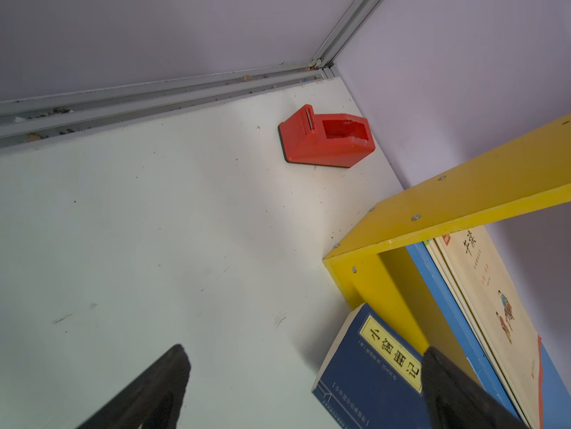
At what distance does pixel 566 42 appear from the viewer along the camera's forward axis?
327mm

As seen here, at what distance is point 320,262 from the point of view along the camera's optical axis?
0.350 metres

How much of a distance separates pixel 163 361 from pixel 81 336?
0.174 m

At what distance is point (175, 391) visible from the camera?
0.087m

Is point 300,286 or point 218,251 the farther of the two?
point 300,286

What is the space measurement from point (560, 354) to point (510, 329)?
16.98 inches

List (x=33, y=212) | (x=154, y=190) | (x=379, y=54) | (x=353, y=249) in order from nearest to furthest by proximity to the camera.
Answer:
(x=33, y=212) < (x=154, y=190) < (x=353, y=249) < (x=379, y=54)

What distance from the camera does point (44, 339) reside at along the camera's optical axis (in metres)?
0.193

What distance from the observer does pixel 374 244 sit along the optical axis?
0.279m

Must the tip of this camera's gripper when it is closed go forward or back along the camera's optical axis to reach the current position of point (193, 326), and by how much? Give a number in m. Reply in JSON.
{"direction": "forward", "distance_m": 0.151}

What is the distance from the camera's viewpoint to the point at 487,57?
38.8cm

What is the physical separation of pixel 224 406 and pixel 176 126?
287mm

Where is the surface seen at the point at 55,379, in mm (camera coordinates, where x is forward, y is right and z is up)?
(189, -169, -114)

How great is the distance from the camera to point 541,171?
179 millimetres

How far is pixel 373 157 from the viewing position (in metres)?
0.513

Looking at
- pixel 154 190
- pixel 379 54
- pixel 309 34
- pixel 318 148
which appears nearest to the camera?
pixel 154 190

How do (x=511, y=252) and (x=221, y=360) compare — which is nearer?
(x=221, y=360)

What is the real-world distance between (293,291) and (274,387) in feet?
0.329

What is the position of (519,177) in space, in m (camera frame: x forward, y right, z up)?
(0.194, 0.205, 0.030)

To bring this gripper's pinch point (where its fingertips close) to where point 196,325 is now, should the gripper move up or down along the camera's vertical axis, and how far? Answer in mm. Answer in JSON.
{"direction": "down", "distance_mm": 52}

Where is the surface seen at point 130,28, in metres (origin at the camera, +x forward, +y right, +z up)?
(0.249, -0.149, 0.168)

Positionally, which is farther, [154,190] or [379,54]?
[379,54]

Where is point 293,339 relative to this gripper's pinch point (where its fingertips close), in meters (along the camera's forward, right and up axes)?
(0.201, 0.003, -0.092)

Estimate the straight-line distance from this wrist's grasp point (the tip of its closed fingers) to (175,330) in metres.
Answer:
0.188

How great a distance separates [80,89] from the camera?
0.889 feet

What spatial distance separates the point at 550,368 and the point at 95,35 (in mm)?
729

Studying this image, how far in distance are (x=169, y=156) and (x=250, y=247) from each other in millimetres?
133
